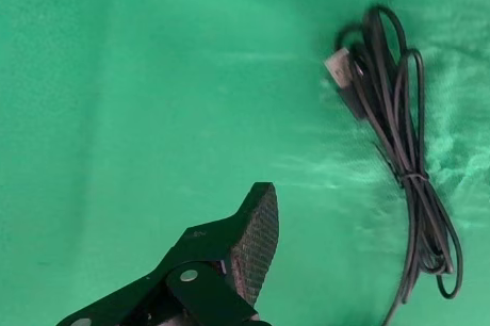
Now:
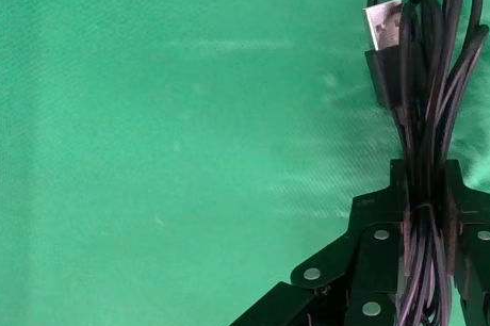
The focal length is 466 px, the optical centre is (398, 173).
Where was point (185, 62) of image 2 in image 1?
[215, 69]
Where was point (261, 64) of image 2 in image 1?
[272, 71]
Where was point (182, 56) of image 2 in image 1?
[213, 65]
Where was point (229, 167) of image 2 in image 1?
[245, 148]
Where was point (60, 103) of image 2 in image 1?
[116, 99]
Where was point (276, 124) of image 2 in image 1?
[282, 115]
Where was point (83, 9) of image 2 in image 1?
[139, 29]
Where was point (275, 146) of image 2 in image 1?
[281, 132]
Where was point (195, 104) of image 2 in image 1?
[221, 101]
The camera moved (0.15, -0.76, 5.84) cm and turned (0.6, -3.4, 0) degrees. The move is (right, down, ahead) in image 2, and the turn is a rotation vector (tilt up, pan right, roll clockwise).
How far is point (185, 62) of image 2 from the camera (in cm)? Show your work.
Match in image 1: (215, 69)
Lens distortion: small
Without the rotation = (215, 69) rotated by (-0.6, 3.4, 0) degrees = (247, 76)
Shift in x = 247 - 185 = 62 px
Pixels from centre = 247 - 398 = -151 px
Depth = (focal length · move right - pixels from centre · move ahead) / shift = (466 · 0.15 - (-151) · 5.84) / 62 = (69.9 - (-881.84)) / 62 = 951.74 / 62 = 15.4 cm
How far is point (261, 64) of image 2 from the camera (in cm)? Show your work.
Match in image 1: (272, 71)
Lens distortion: small
Without the rotation = (272, 71) rotated by (-0.6, 3.4, 0) degrees = (301, 77)
Shift in x = 301 - 261 = 40 px
Pixels from centre = 301 - 398 = -97 px
Depth = (focal length · move right - pixels from centre · move ahead) / shift = (466 · 0.15 - (-97) · 5.84) / 40 = (69.9 - (-566.48)) / 40 = 636.38 / 40 = 15.9 cm
